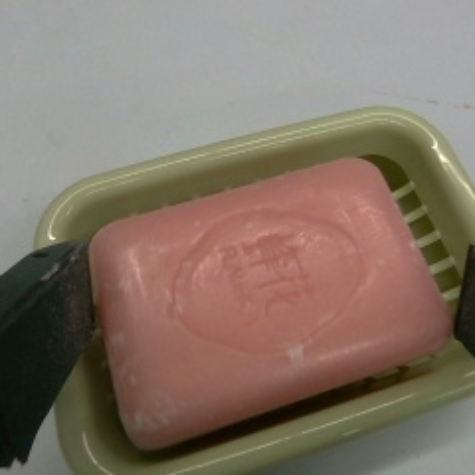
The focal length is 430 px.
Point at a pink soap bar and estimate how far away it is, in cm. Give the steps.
Pixel: (268, 299)
Opposite edges: (105, 346), (411, 244)
Size in the image = √((411 - 105)² + (346 - 244)²) = 323 px
Physical size ≈ 7.4 cm
Depth = focal length × physical size / size in the image = 430 × 7.4 / 323 = 9.9 cm
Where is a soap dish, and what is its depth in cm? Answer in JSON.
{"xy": [379, 133], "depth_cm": 13.1}
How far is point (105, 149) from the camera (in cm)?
16.3
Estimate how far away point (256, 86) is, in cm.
17.5
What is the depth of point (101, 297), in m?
0.097
